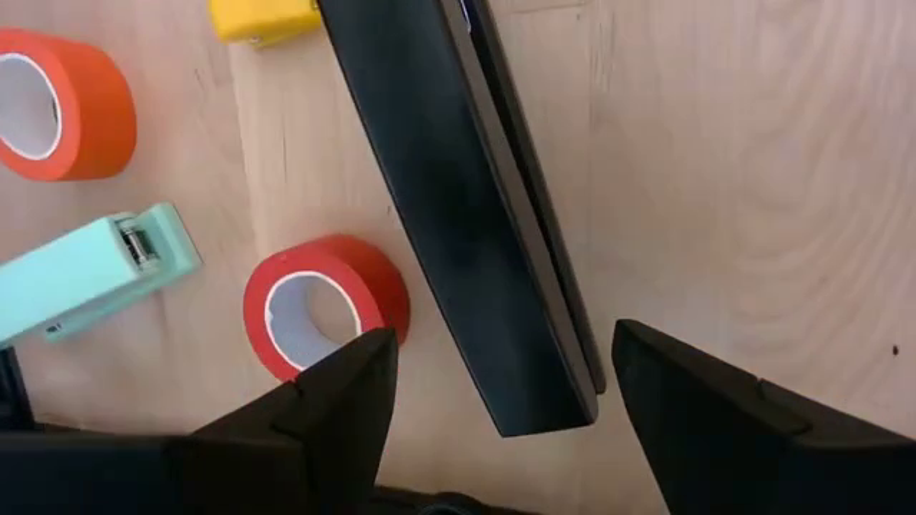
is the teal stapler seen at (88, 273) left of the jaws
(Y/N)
Y

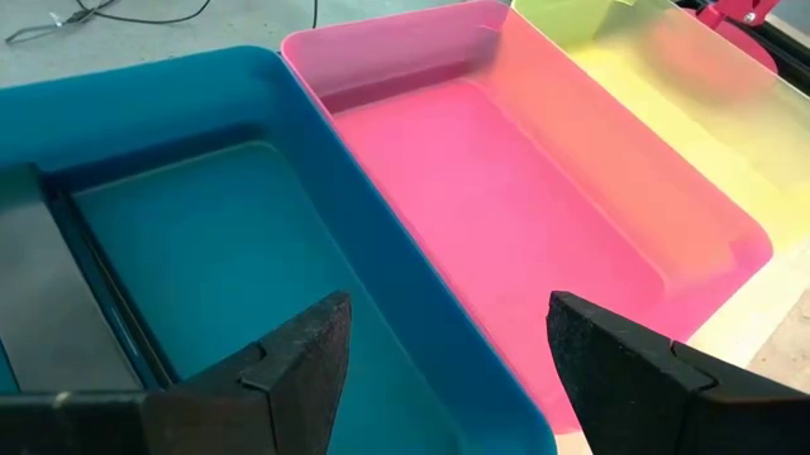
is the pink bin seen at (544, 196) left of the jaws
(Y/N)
N

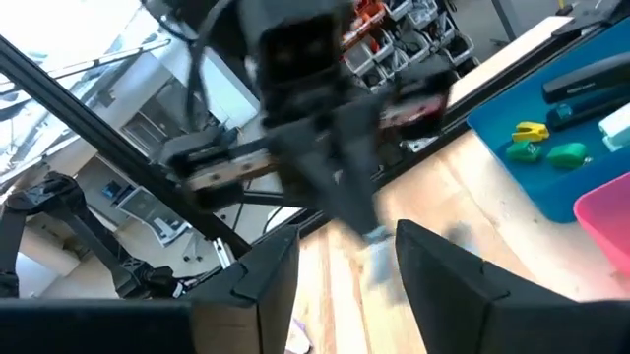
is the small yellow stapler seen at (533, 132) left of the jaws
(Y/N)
N

